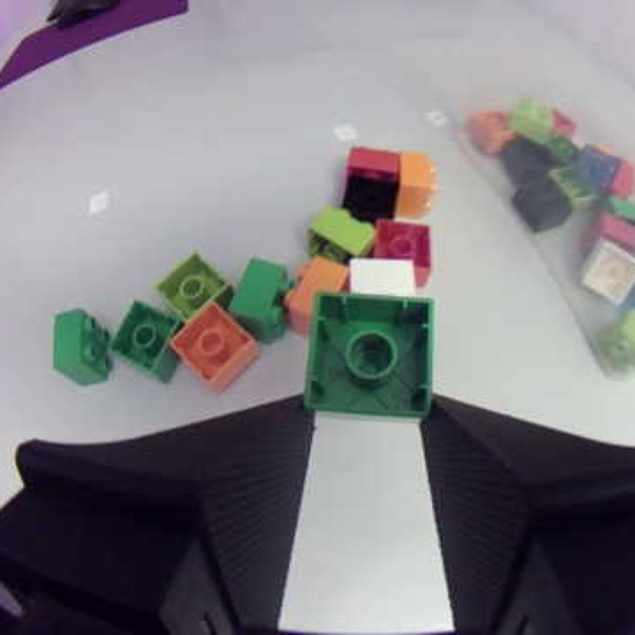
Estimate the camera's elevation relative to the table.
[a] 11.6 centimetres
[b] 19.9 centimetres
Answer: b
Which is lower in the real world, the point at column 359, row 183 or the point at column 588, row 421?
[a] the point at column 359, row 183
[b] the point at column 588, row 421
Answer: b
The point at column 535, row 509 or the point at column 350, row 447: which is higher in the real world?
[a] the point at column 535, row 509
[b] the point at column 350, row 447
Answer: a
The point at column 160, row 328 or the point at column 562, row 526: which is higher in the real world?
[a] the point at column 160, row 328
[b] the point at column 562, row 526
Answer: b
